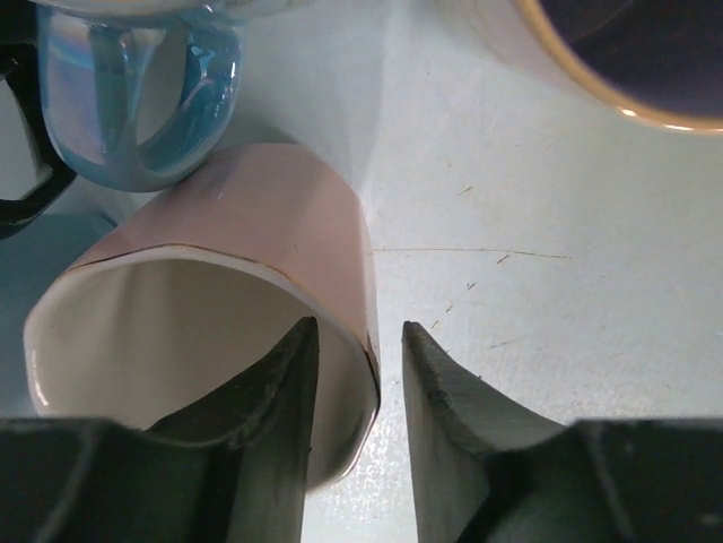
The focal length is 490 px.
If the light blue mug at pixel (99, 48) were slid sideways to the nearer side edge of the photo, which edge would it reach, left or right?
Answer:
Left.
In the camera image, does the light blue mug at pixel (99, 48) fail to be on the gripper's left?
Answer:
No.
